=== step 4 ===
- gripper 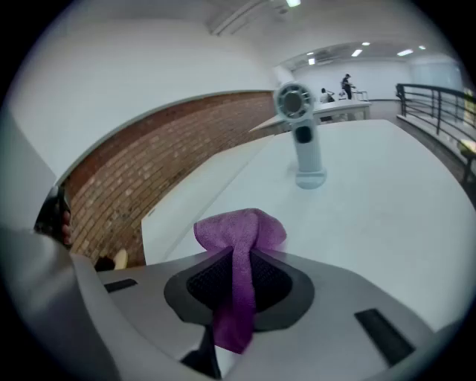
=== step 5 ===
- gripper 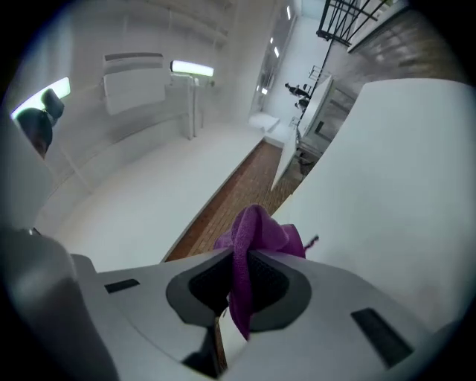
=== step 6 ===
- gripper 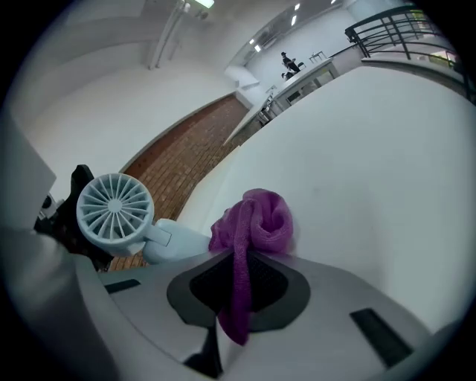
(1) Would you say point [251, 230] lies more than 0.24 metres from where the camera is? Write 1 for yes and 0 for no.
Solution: 0
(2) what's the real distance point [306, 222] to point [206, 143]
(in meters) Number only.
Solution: 1.72
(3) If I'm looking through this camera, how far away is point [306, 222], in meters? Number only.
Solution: 0.11
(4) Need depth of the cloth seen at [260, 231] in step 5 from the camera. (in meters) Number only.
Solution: 0.11
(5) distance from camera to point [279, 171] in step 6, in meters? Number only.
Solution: 0.20
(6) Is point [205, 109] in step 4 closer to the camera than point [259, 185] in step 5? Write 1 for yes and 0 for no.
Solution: 1
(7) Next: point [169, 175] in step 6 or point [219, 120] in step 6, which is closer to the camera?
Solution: point [169, 175] in step 6
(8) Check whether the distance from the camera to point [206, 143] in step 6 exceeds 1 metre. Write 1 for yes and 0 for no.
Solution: 1
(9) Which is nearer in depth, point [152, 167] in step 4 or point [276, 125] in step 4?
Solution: point [152, 167] in step 4
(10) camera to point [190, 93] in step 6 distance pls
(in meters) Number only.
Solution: 1.43
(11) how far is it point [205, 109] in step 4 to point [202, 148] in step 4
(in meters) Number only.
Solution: 0.53
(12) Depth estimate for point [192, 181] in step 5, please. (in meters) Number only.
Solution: 1.52
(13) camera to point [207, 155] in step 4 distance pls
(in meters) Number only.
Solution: 1.30
